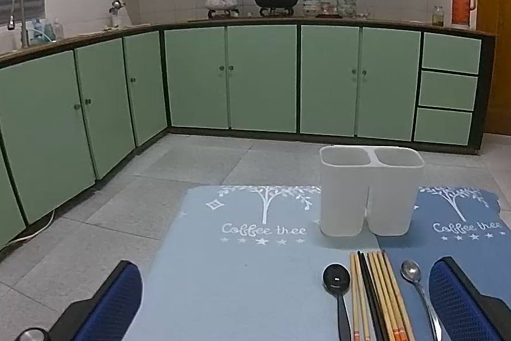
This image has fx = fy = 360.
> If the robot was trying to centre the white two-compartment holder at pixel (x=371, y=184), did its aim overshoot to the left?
yes
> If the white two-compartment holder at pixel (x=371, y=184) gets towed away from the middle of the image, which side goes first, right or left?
right
